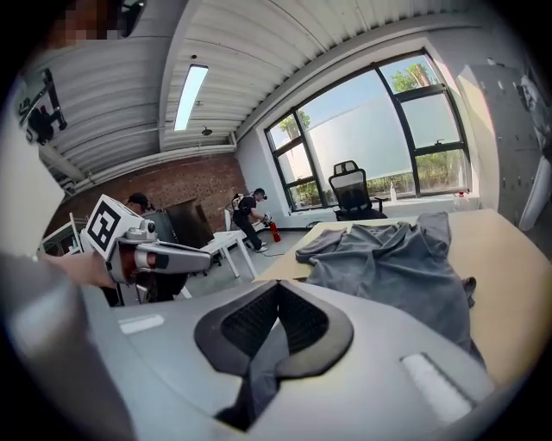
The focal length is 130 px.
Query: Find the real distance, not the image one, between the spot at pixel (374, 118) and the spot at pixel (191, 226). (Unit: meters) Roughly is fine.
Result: Estimated: 2.71 meters.
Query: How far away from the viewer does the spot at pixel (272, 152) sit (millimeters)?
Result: Its depth is about 2752 millimeters.
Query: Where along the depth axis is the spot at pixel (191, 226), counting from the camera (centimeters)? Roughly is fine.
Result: Maybe 105 centimeters.
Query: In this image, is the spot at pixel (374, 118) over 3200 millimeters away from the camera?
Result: No.
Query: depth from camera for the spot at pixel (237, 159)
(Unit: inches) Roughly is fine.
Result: Estimated at 128 inches.
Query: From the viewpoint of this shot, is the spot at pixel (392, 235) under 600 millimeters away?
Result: Yes.
